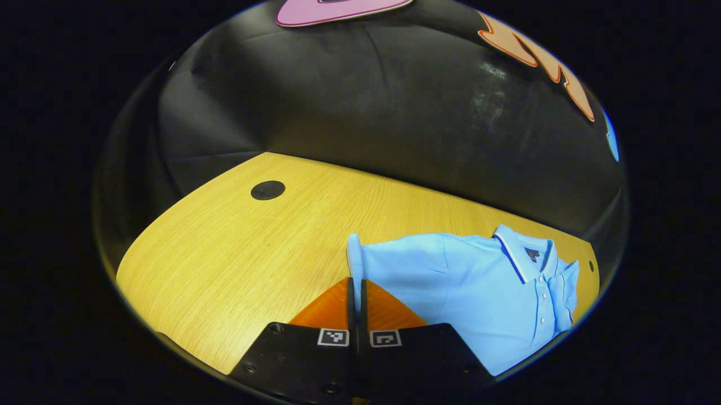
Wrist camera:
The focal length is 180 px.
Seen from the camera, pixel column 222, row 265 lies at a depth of 0.129 metres.
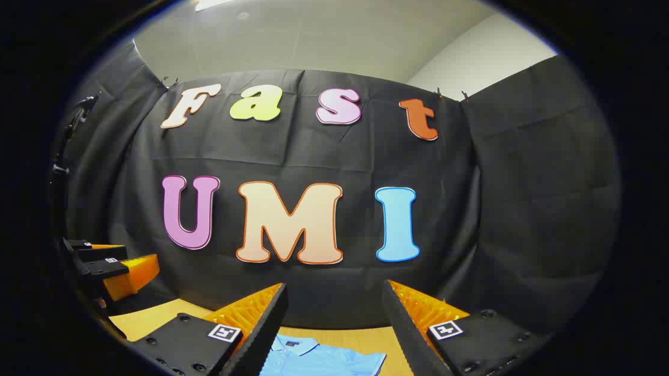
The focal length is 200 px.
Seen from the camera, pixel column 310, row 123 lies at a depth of 0.765 metres.
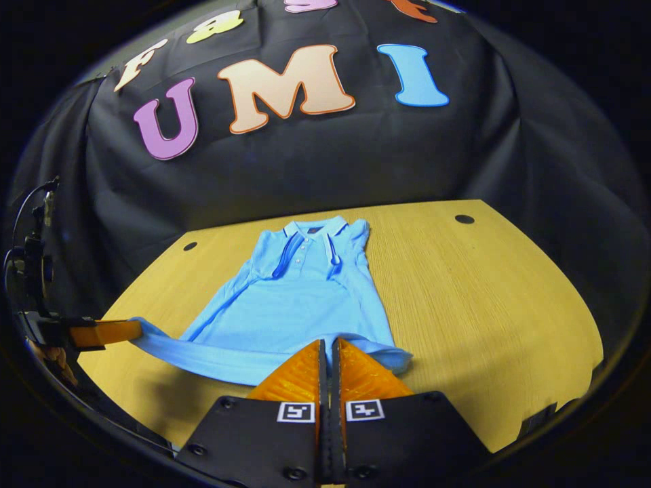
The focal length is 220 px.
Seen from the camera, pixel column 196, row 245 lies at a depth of 0.617 metres.
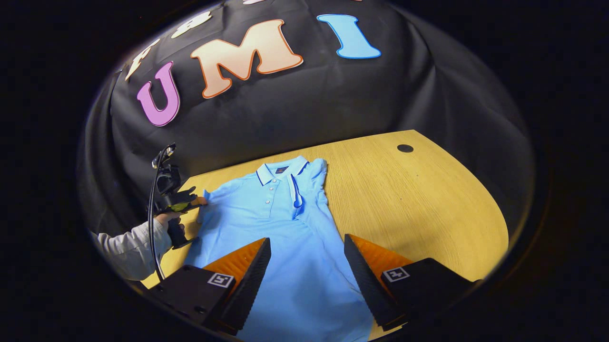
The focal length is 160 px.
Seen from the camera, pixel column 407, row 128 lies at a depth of 0.527 metres.
